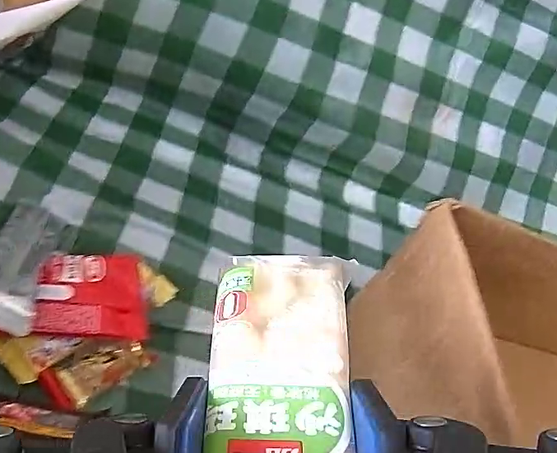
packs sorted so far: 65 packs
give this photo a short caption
snack packs on checked cloth
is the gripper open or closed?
closed around a pack
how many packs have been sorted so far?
65 packs have been sorted so far.
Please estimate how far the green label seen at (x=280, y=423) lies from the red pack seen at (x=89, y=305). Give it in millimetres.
222 mm
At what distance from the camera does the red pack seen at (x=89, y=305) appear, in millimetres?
326 mm
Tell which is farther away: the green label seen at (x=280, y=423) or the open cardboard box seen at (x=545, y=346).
the open cardboard box
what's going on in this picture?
a gripper is at a clear snack pack with a green label, with a cardboard box on the right and some colourful packets on the left, all over a green and white checked cloth.
